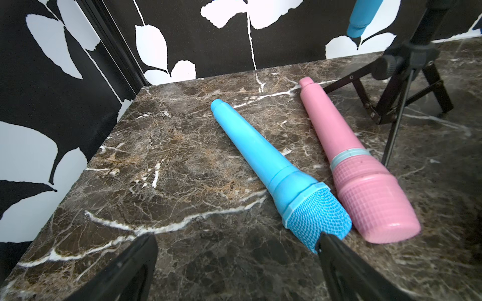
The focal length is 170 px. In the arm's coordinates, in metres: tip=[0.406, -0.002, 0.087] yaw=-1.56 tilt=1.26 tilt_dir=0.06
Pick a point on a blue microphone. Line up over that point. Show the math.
Blue microphone: at (274, 166)
Where the gripper would land: (250, 270)
Gap right in the picture ≈ 0.032 m
Gap up in the picture ≈ 0.071 m
Picture right, in the arm's axes = (cos(yaw), sin(yaw)) = (cos(-1.56), sin(-1.56)) = (0.011, -1.000)
Picture up, in the arm's axes = (-sin(yaw), cos(yaw)) = (1.000, 0.011)
Move = gap right × picture right + gap up × picture up = 0.032 × (0.011, -1.000) + 0.071 × (1.000, 0.011) = (0.071, -0.031) m
New position = tip + move = (0.406, -0.002) + (0.071, -0.031) = (0.477, -0.033) m
Distance to move = √(0.071² + (-0.031)²) = 0.077 m
Lined up already (within 0.02 m)? 0.077 ≥ 0.02, so no
